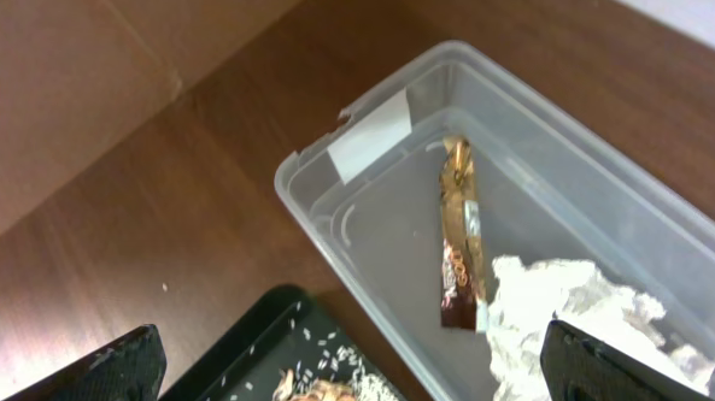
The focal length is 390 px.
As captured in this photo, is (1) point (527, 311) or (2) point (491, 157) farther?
(2) point (491, 157)

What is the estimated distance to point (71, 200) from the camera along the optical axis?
1.460ft

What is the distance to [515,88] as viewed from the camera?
301 mm

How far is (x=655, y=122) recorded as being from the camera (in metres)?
0.373

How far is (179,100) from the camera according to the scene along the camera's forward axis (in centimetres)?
47.8

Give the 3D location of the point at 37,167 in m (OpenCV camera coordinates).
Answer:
(-0.346, -0.035, 0.419)

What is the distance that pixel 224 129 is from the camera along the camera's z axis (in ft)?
1.477

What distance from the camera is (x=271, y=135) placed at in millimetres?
437

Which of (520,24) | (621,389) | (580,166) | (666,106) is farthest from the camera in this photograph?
(520,24)

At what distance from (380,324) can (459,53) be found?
0.228 m

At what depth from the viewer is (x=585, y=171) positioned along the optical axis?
29.1 centimetres

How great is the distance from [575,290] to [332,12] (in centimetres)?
41.8

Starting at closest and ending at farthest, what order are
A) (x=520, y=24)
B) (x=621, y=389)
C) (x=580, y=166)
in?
(x=621, y=389)
(x=580, y=166)
(x=520, y=24)

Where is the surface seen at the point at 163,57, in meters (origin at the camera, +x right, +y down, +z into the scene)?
(-0.215, -0.159, 0.432)

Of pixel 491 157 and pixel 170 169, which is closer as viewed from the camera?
pixel 491 157

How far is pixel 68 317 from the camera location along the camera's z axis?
390mm

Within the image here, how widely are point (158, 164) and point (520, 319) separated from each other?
0.405 metres

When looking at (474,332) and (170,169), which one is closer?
(474,332)

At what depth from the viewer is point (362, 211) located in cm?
38.3

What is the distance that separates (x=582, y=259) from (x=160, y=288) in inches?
15.50

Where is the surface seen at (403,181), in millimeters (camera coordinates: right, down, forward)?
(45, -19, 388)

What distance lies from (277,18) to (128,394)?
0.508 metres

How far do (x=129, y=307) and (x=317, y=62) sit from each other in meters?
0.336
